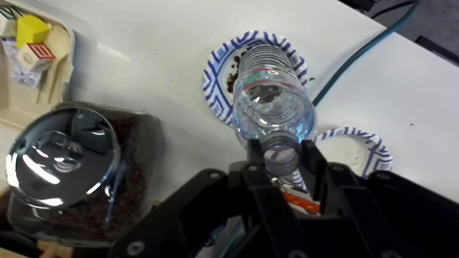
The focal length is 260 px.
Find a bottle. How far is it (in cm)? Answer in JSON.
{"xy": [274, 116], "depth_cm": 18.8}
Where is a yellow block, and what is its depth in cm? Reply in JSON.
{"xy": [32, 28], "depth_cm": 36.6}
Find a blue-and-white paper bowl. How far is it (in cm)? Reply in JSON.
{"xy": [219, 69], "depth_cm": 38.8}
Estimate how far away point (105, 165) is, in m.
0.30
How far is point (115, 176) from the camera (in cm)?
33.3
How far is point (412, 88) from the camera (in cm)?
39.0
